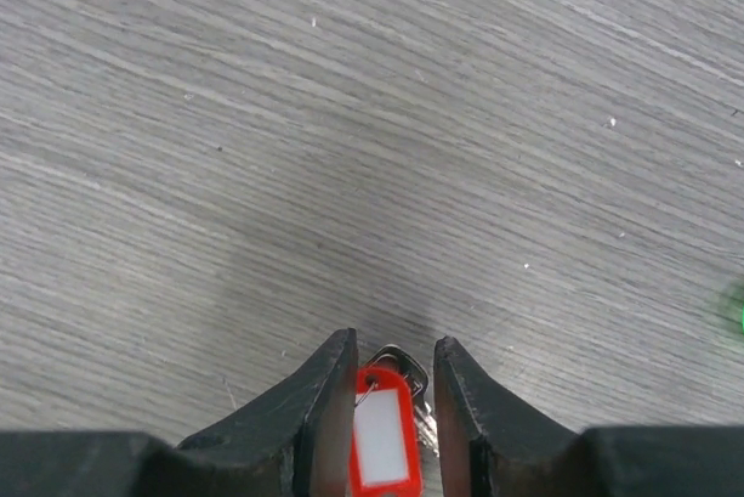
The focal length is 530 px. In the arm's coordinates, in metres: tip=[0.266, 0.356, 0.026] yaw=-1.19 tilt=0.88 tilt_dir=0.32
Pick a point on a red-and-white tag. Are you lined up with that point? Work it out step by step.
Red-and-white tag: at (386, 484)
Going straight down, the gripper lands at: (391, 344)
Gap right in the image: about -0.002 m
Gap up in the image: about -0.040 m
Image right, in the arm's axes = (cos(yaw), sin(yaw)) = (cos(-1.19), sin(-1.19)) = (0.372, -0.928)
Image up, in the arm's axes = (-sin(yaw), cos(yaw)) = (0.928, 0.372)
Move = gap right * image right + gap up * image up = -0.002 * (0.372, -0.928) + (-0.040) * (0.928, 0.372) = (-0.038, -0.013) m
New position = tip + move = (0.266, 0.356) + (-0.038, -0.013) = (0.228, 0.343) m
Distance to move = sqrt((-0.038)^2 + (-0.013)^2) = 0.040 m
Lined up (within 0.02 m)? 0.040 >= 0.02, so no
